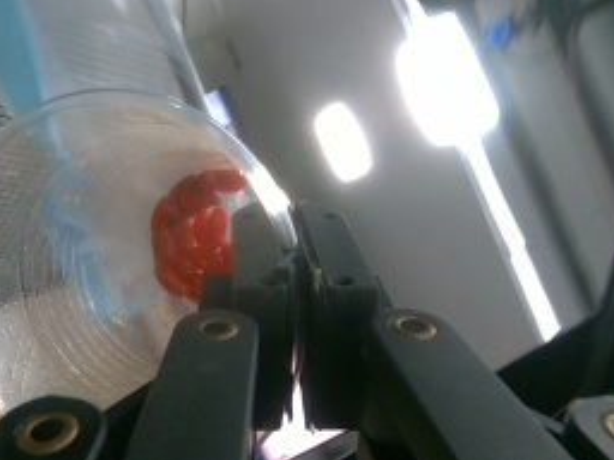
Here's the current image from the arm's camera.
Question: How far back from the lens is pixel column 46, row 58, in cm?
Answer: It's about 16.0 cm away.

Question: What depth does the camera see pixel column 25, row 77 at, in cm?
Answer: 15.8 cm, roughly.

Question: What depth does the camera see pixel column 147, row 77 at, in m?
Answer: 0.187 m or so.

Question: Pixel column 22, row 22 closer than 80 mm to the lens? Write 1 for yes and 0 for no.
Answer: 0

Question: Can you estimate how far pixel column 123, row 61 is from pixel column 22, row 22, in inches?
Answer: About 1.4 in, straight-line.

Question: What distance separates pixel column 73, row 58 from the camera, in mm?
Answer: The depth is 168 mm.

